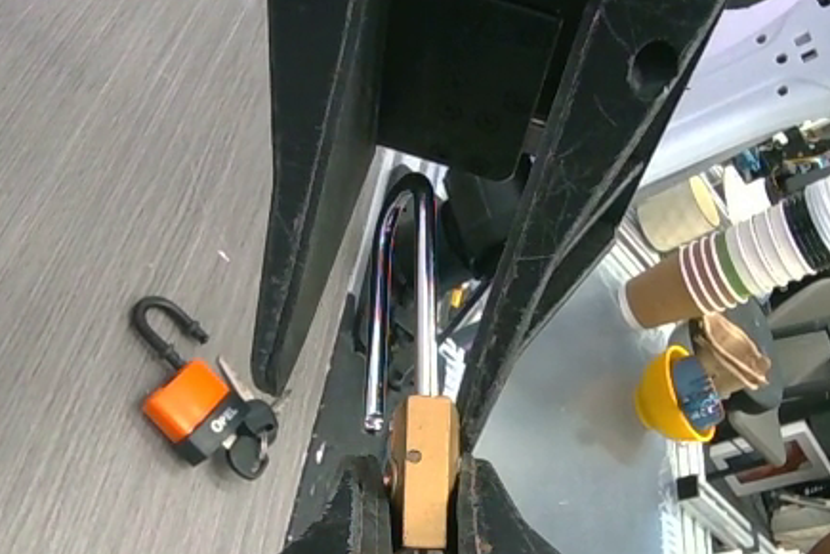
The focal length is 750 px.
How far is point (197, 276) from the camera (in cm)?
44.5
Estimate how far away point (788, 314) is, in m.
2.295
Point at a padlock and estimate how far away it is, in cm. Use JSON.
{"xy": [193, 407], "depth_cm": 38.8}
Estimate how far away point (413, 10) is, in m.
0.160
